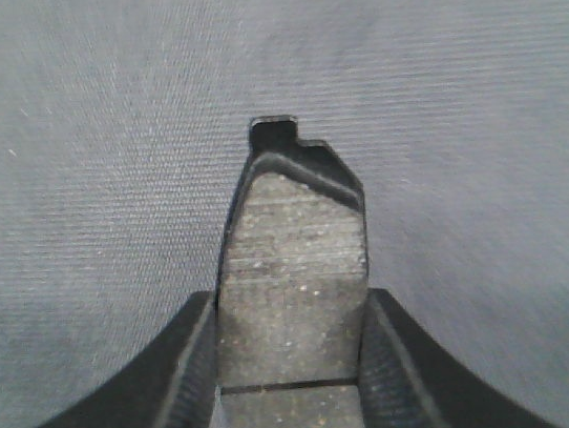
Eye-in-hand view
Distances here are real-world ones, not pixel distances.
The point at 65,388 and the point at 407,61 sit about 181 millimeters from each other.
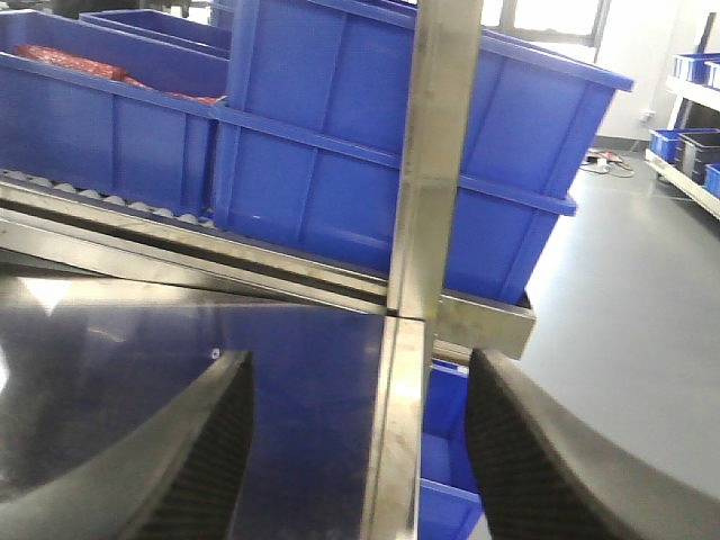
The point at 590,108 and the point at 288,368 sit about 450 millimeters from each other.
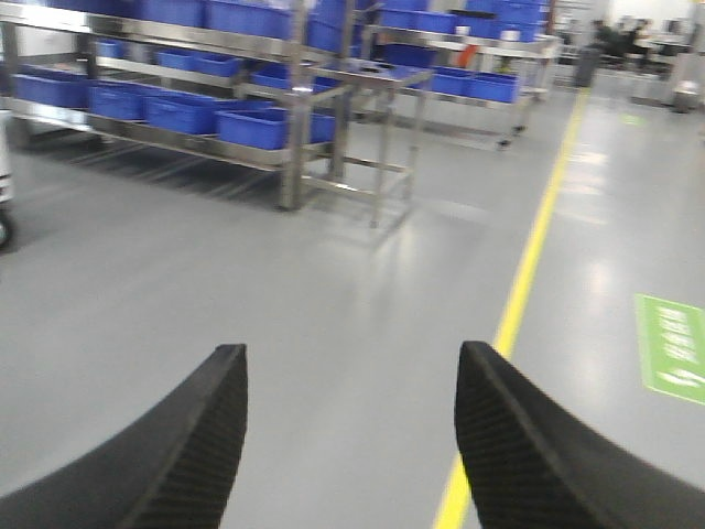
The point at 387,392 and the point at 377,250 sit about 1049 millimeters from each other.
